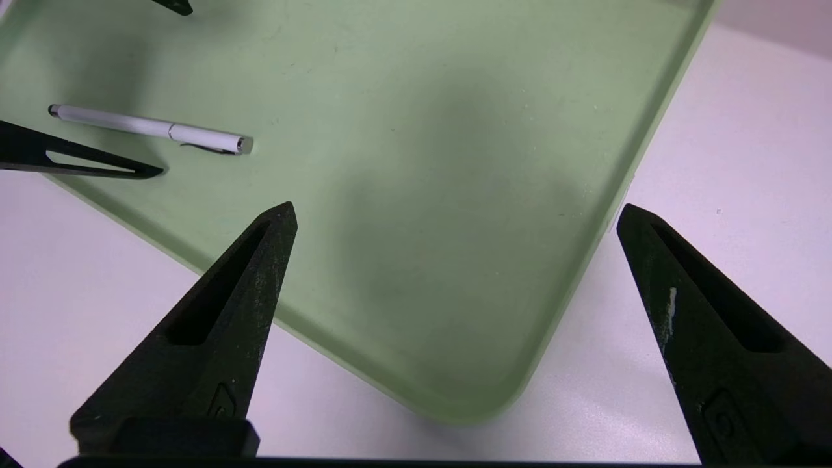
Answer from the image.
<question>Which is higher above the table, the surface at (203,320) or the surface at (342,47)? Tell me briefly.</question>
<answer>It's the surface at (203,320).</answer>
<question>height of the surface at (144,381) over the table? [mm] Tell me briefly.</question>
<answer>It's 145 millimetres up.</answer>
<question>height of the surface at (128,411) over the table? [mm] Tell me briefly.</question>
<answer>Its height is 149 millimetres.</answer>
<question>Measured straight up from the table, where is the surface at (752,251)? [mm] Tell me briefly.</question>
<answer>It's 0 millimetres up.</answer>
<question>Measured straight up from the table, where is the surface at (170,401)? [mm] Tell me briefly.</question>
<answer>It's 146 millimetres up.</answer>
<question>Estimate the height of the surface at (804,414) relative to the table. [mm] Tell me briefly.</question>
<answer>It's 129 millimetres up.</answer>
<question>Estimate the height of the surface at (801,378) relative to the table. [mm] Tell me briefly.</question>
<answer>Its height is 124 millimetres.</answer>
